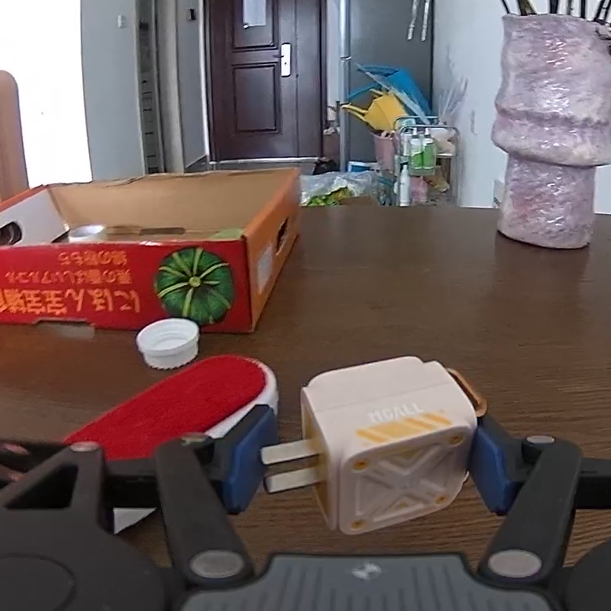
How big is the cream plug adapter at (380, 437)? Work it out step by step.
Actual span: about 5.0 cm
Edges: (328, 525), (425, 362)
Apparent span = sqrt((425 - 328)^2 + (525 - 362)^2) = 190 px
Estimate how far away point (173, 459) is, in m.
0.084
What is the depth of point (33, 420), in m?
0.247
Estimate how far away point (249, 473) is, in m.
0.103
